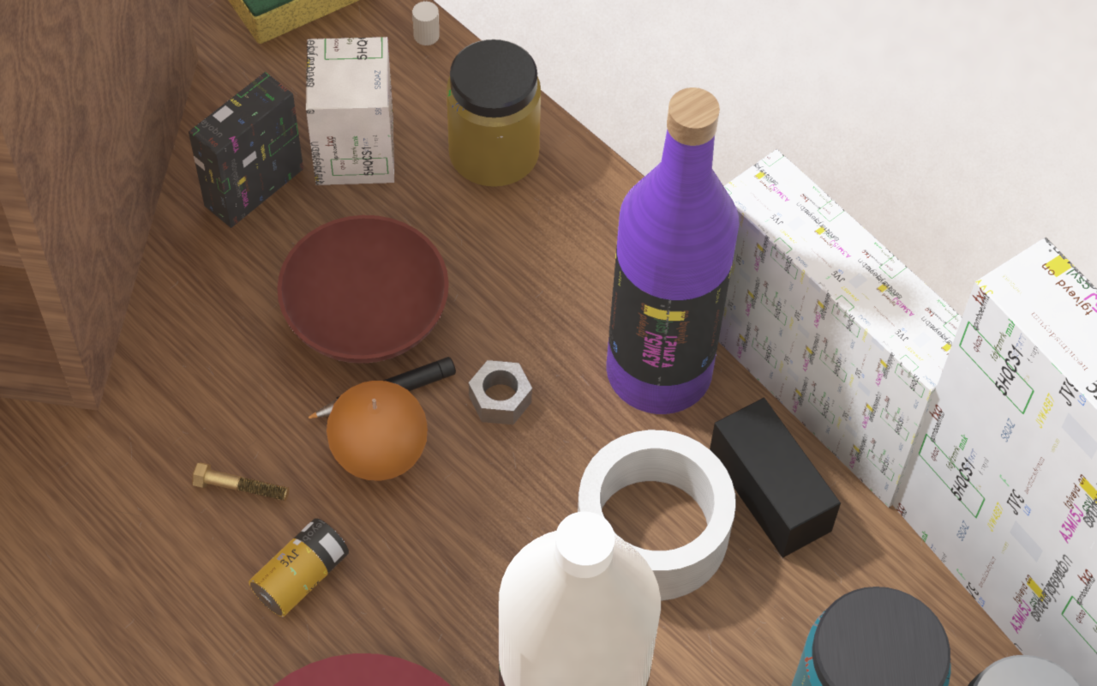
Measured from the camera, the bottle near x=578, y=610 is 1.06 metres away.
The distance between the lens and the box near x=350, y=111 is 1.45 metres.
The point at x=399, y=628 lies at roughly 1.34 metres from the camera.
The distance from the camera to the point at x=778, y=508 is 1.35 metres.
The point at x=573, y=445 lies at roughly 1.42 metres from the camera.
The point at x=352, y=480 is at a depth of 1.40 metres.
Taking depth into account, the box near x=350, y=111 and the bottle near x=578, y=610 are 0.52 metres apart.
